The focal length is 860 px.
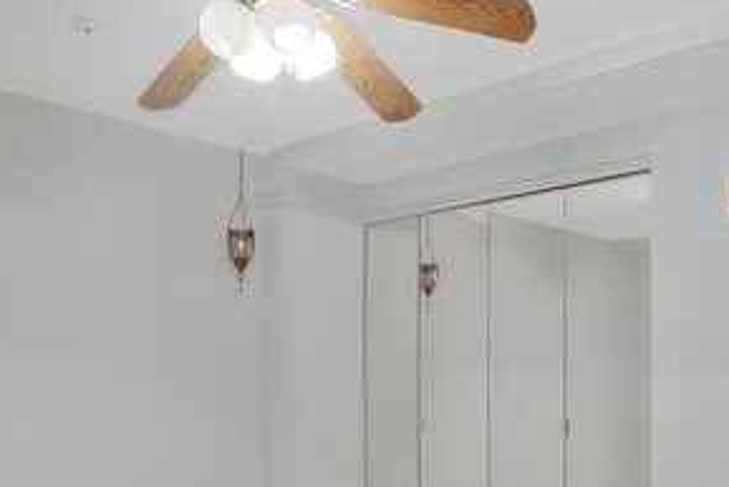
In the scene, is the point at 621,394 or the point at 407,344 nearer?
the point at 621,394

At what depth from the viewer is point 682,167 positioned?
3.44 meters

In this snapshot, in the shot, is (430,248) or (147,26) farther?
(430,248)

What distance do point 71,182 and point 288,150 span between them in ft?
3.41

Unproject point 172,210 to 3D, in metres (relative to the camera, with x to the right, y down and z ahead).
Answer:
(-0.92, -0.15, 4.63)

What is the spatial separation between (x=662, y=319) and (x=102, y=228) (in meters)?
2.63

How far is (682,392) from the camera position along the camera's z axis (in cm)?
332

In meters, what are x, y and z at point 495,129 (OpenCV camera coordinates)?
(0.60, -0.51, 3.92)

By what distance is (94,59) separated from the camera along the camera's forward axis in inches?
145

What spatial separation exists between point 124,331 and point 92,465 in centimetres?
64

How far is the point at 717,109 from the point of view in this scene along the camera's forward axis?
3.34 m

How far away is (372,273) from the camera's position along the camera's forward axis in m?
5.02

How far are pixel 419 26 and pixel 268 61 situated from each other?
0.97 meters

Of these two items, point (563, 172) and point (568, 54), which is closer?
point (568, 54)

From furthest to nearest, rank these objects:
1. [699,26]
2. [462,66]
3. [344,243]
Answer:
[344,243], [462,66], [699,26]

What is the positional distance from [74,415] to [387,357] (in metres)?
1.57

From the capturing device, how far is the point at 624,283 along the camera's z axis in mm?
3754

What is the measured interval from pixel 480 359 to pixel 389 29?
6.11 feet

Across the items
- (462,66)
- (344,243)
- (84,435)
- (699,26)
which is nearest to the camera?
(699,26)

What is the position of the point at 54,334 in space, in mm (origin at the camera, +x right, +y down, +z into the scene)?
(-1346, 423, 4178)

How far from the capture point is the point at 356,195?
5.07 meters

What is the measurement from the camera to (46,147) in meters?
4.25

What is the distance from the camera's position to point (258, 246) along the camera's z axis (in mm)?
4882
